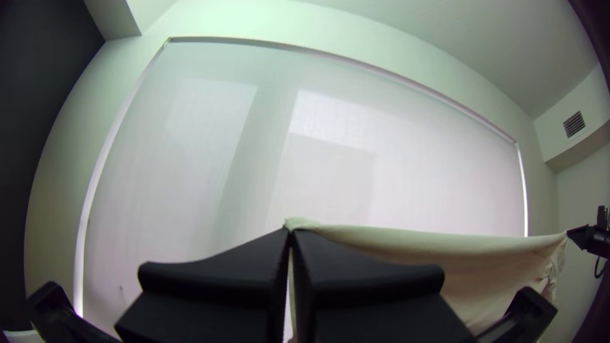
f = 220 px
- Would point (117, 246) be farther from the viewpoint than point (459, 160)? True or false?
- false
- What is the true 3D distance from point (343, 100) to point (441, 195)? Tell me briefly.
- Estimated: 0.47 metres.
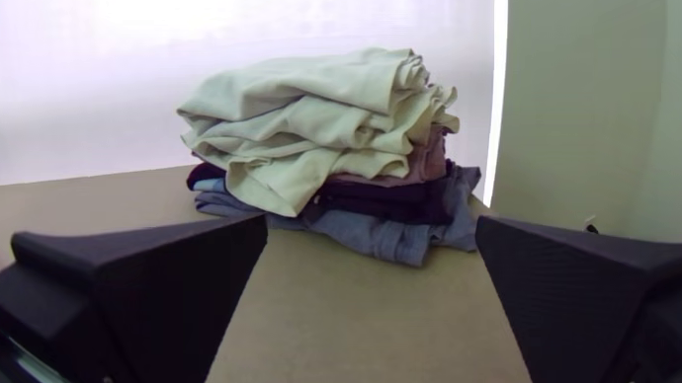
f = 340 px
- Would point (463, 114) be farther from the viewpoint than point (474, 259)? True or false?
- true
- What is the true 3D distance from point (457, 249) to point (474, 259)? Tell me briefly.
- Estimated: 0.02 metres.
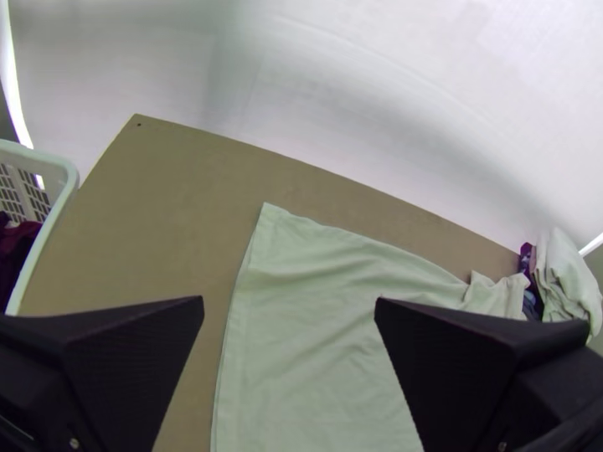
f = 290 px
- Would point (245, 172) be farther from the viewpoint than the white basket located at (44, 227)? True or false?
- true
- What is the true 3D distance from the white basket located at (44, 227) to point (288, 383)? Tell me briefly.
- Estimated: 0.37 metres.
